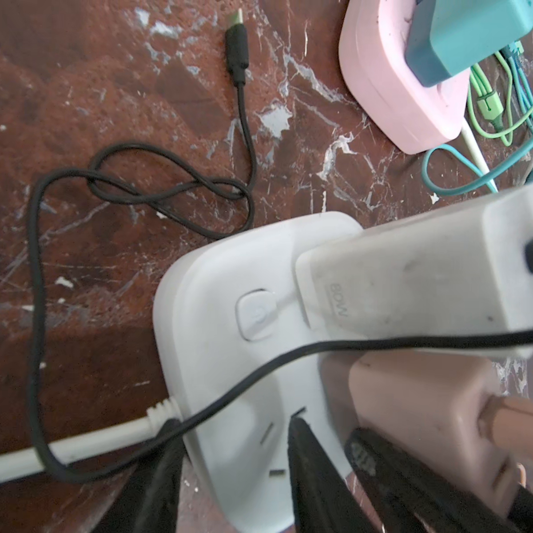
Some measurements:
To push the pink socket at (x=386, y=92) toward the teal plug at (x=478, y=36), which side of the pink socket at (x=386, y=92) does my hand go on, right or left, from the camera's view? left
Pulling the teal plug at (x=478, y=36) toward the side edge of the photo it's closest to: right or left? right
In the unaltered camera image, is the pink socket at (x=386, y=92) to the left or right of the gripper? right
